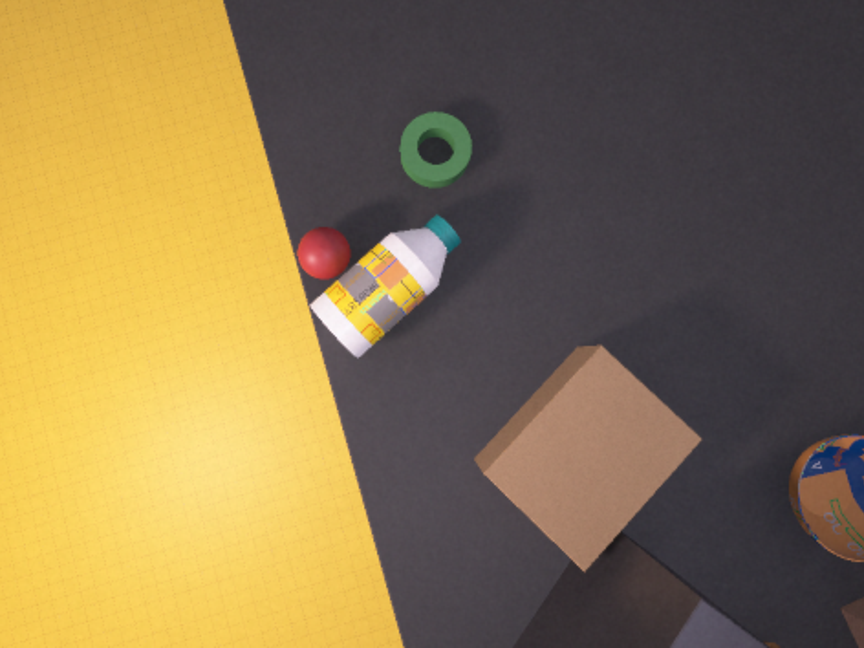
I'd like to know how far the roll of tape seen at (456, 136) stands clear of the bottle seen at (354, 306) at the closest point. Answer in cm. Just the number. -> 3
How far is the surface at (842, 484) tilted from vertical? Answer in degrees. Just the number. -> 89
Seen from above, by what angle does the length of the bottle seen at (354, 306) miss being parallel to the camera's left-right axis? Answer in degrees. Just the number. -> 43
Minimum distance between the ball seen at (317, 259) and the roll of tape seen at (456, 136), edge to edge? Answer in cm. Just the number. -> 8
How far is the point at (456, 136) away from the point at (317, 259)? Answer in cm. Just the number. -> 16
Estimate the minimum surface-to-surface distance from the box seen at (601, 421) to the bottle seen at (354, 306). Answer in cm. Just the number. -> 12
